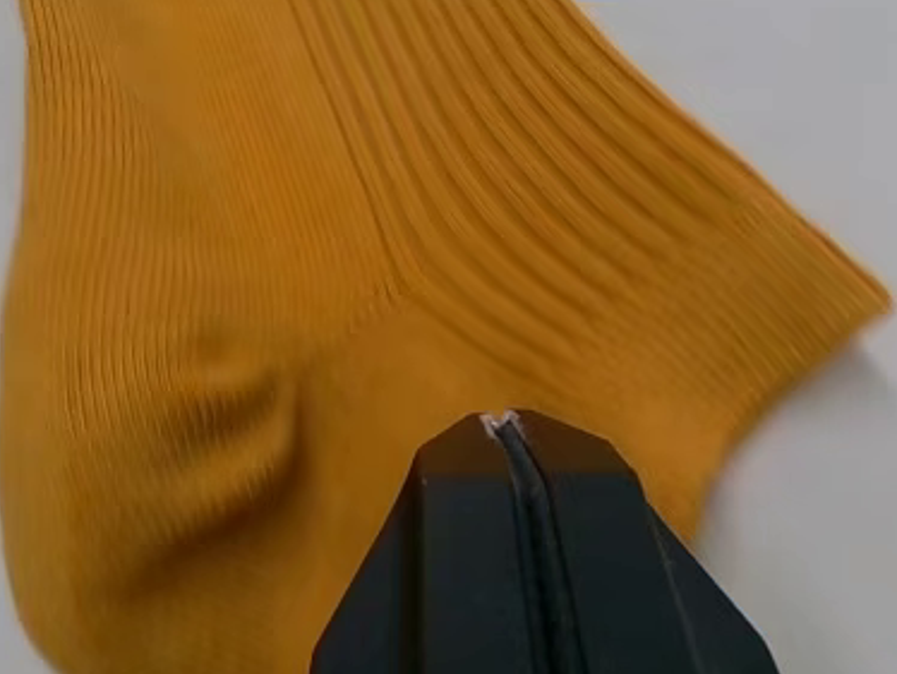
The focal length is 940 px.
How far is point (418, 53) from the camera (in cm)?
12.9
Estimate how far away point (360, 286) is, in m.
0.112
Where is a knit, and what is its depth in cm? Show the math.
Pixel: (356, 195)
Opposite edges: (13, 267), (857, 267)
Size in the image = 857 - 13 = 844 px
Real size ≈ 9.7 cm
Distance = focal length × real size / size in the image = 940 × 9.7 / 844 = 10.8 cm
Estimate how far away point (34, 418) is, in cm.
9.3
